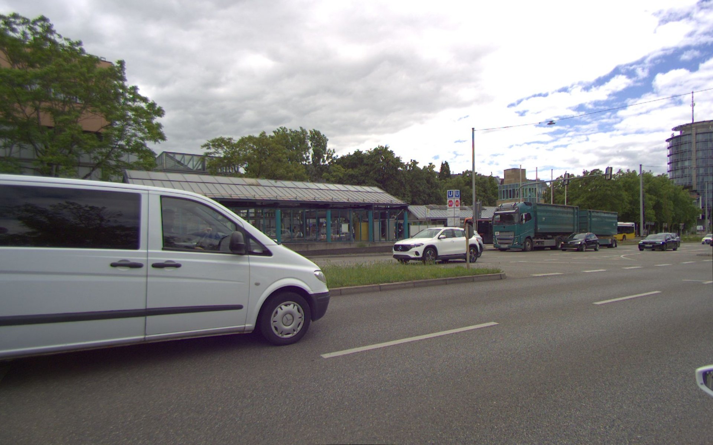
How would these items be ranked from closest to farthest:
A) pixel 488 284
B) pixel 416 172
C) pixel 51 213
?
pixel 51 213
pixel 488 284
pixel 416 172

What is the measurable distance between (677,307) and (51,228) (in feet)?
31.1

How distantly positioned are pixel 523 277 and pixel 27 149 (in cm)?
3402

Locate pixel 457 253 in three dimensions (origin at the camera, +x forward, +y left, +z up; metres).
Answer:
(16.35, -4.40, -1.21)

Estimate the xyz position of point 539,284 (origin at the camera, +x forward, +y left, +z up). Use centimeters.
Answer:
(915, -452, -142)

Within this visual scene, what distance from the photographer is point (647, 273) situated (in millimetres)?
11650

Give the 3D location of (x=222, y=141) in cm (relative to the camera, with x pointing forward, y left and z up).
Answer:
(2982, 1112, 654)

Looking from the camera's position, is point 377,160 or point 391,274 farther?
point 377,160

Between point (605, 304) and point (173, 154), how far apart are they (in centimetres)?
3423

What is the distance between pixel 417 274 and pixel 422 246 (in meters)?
6.38

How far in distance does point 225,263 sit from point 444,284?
5.97 meters

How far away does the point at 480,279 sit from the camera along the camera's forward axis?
32.0ft

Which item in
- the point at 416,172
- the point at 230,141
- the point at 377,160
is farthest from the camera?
the point at 416,172

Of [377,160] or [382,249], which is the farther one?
[377,160]

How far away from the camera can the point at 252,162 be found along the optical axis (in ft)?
95.9

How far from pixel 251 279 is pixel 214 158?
29688 mm

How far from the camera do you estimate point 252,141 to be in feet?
100

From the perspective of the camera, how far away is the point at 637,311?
6.42 meters

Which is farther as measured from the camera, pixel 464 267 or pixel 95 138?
pixel 95 138

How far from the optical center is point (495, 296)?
753 centimetres

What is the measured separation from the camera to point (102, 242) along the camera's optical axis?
448cm

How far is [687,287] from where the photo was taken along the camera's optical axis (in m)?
8.96

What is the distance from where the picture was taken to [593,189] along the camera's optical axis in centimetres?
6970
